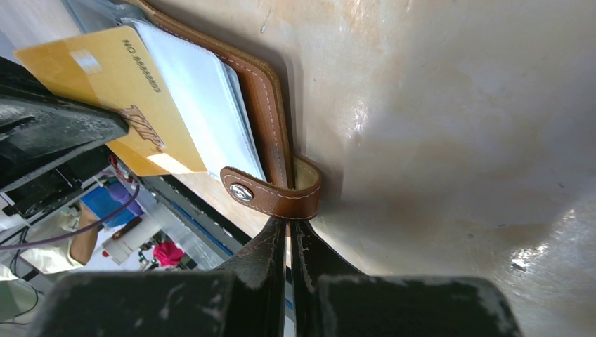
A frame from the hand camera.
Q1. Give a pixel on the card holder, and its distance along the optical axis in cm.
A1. 270,119, 9.9 cm

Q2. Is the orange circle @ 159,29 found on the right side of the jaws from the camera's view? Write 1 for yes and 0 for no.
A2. The camera can't see the orange circle from here.

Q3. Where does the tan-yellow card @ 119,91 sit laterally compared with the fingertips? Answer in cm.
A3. left 7.6 cm

